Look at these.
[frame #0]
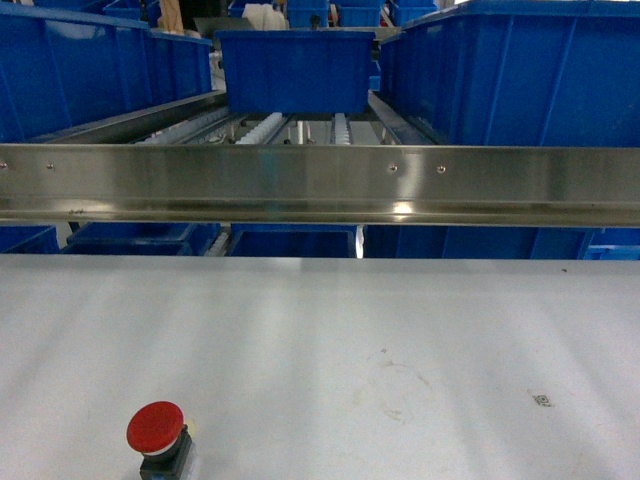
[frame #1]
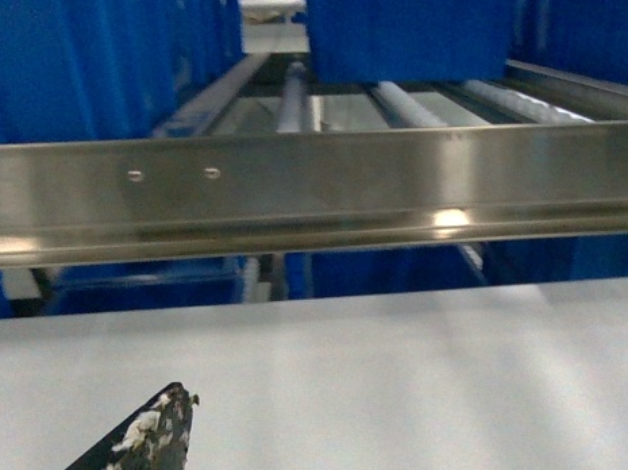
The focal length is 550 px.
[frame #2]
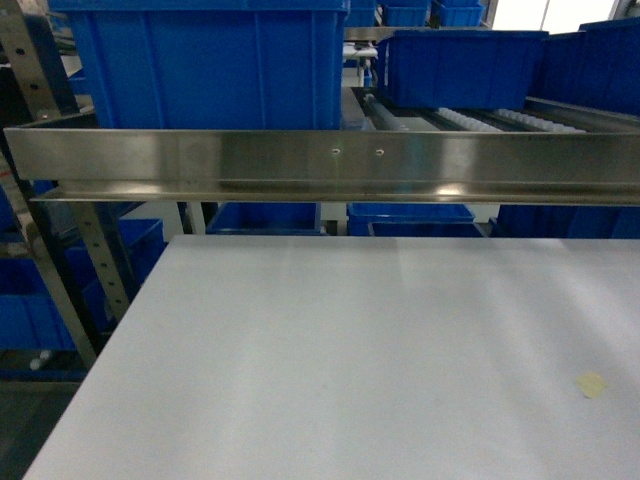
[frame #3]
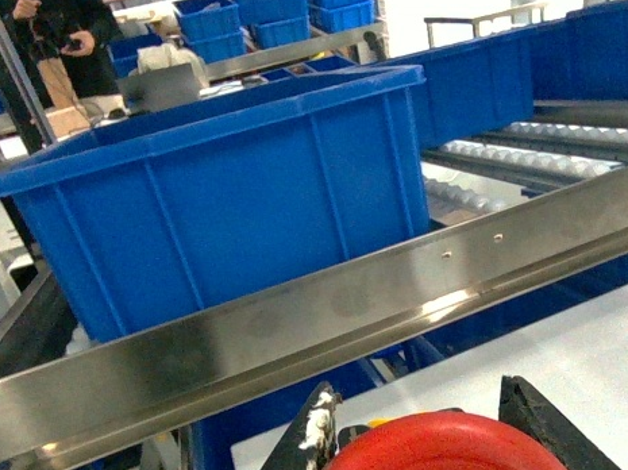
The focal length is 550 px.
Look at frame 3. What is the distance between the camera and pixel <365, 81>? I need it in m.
approx. 0.464 meters
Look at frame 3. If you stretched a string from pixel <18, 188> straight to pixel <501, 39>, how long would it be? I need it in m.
approx. 0.894 meters
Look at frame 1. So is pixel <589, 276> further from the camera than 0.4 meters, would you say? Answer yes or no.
yes
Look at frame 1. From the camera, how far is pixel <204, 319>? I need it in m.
approx. 0.516 meters
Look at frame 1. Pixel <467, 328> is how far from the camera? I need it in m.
approx. 0.479 meters
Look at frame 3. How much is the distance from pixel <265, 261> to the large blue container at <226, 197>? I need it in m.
approx. 0.066 meters
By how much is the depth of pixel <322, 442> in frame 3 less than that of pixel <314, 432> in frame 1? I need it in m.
0.318 meters
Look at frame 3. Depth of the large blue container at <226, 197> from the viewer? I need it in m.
approx. 0.464 meters
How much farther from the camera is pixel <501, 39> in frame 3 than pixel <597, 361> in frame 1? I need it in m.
0.588 meters
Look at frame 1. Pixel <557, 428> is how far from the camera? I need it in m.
approx. 0.378 meters
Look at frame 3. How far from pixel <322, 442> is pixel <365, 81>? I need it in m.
approx. 0.422 meters
